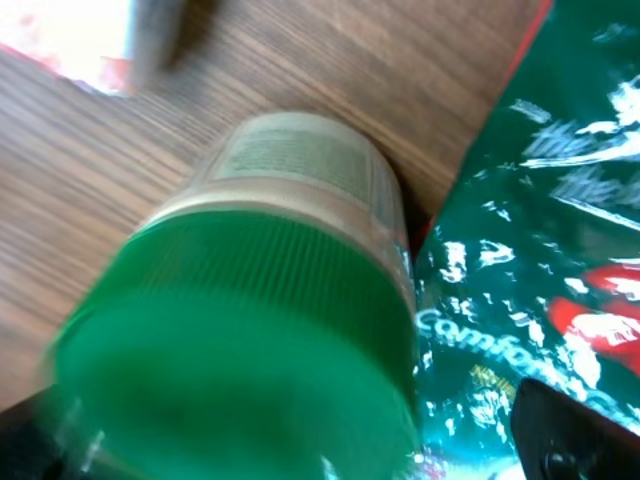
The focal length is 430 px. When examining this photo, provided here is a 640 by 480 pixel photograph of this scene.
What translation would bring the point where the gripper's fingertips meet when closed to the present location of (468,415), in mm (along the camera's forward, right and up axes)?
(55, 55, -26)

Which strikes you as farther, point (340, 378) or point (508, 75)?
point (508, 75)

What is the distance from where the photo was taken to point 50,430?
0.075 metres

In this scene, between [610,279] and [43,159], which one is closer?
[610,279]

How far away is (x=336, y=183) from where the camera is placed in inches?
3.81

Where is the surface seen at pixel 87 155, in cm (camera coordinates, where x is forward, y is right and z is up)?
(15.1, -8.4, 3.0)

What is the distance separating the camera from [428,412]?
0.507 ft

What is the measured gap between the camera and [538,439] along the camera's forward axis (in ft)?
0.284

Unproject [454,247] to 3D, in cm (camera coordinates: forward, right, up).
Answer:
(12.9, 3.9, -0.2)

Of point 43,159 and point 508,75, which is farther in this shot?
point 43,159

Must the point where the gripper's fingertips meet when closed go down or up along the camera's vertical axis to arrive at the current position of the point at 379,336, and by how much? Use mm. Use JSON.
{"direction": "up", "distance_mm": 19}

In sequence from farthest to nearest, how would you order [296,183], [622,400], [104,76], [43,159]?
[43,159] > [622,400] > [104,76] > [296,183]

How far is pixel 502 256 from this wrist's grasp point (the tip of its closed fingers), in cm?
6.8

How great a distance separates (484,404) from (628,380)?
0.042 metres

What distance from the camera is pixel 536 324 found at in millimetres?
127

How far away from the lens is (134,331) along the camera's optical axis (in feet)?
0.210

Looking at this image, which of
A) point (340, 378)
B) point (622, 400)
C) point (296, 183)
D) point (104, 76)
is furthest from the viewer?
point (622, 400)

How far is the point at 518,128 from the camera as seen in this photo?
0.120m

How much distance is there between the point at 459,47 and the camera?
0.121 m

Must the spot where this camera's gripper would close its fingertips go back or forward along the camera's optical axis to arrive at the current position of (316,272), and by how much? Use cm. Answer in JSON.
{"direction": "back", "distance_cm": 2.5}

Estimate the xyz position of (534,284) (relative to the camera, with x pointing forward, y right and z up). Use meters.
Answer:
(0.122, 0.060, -0.012)

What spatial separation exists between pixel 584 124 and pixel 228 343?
4.16 inches

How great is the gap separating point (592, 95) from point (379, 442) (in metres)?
0.099

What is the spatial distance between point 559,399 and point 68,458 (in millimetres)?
94

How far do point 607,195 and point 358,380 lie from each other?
0.297 feet

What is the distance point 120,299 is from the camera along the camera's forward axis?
0.204 ft

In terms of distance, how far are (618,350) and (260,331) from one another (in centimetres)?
11.2
